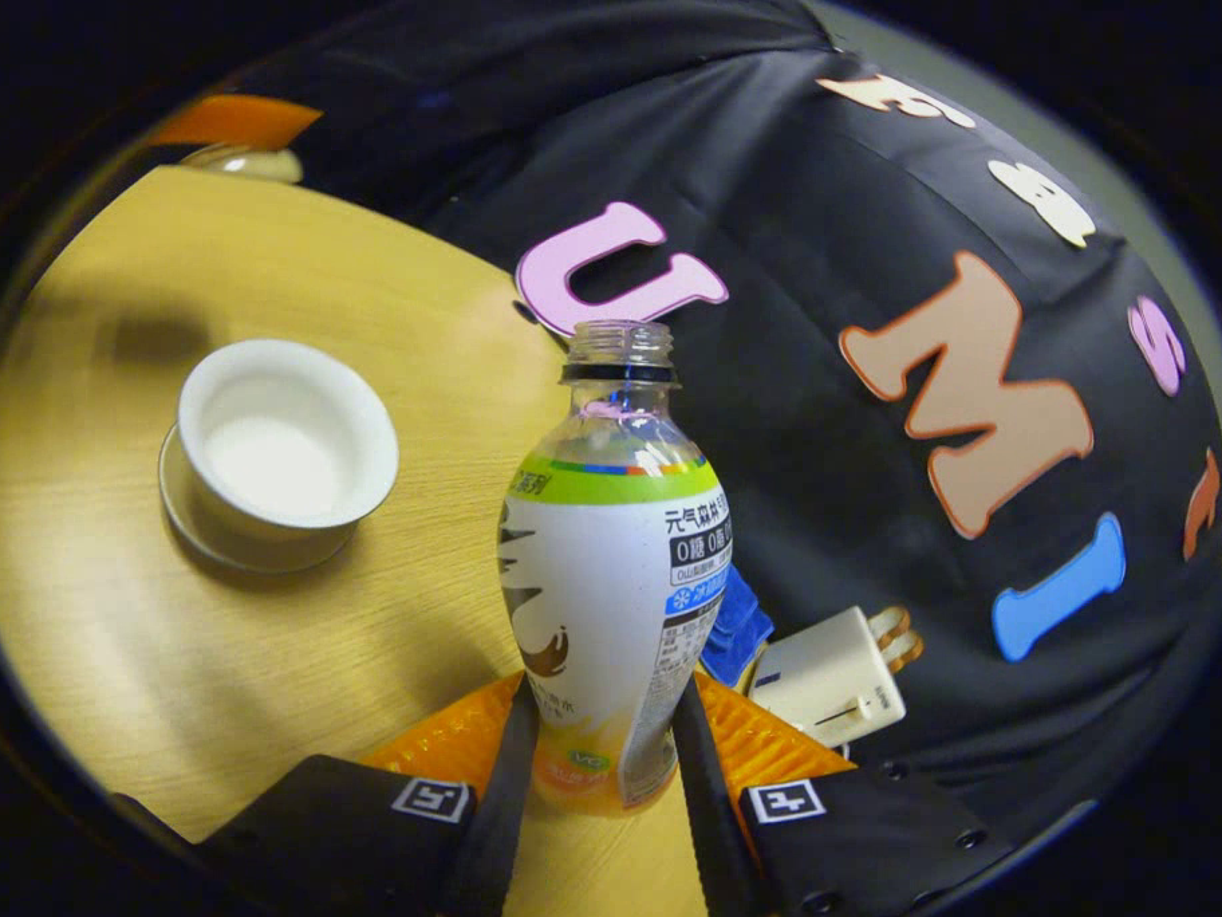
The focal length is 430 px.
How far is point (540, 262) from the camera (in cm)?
56.3
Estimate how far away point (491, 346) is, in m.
0.433
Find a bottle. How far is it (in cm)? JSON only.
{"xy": [613, 534], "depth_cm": 8.4}
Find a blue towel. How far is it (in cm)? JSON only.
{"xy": [744, 628], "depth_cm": 47.6}
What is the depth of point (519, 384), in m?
0.414
